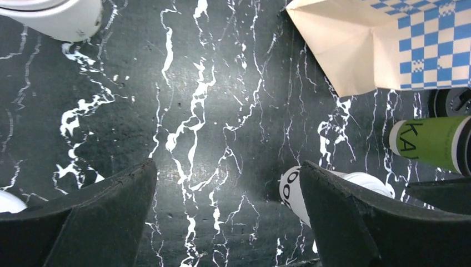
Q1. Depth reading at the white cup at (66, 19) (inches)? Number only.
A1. 6.6

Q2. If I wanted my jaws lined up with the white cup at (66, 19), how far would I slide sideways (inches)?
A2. left 4.5

